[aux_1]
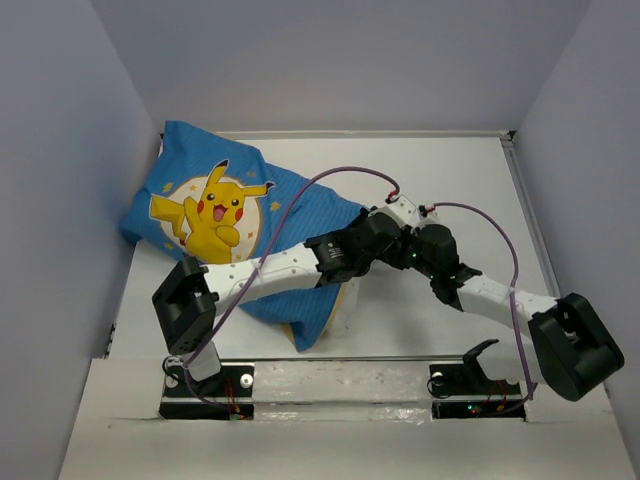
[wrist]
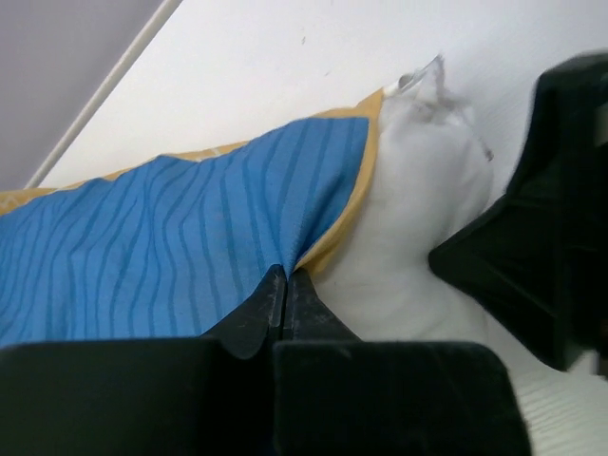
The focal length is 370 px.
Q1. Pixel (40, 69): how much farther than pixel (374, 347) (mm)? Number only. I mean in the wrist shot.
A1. 460

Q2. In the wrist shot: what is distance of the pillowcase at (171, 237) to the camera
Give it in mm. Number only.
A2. 212

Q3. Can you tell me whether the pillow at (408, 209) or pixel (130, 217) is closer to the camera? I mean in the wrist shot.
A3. pillow at (408, 209)

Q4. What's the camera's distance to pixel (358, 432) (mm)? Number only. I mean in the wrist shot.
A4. 30

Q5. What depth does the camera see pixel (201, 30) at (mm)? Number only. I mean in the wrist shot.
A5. 447

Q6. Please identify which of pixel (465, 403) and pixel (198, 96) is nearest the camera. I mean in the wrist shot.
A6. pixel (465, 403)

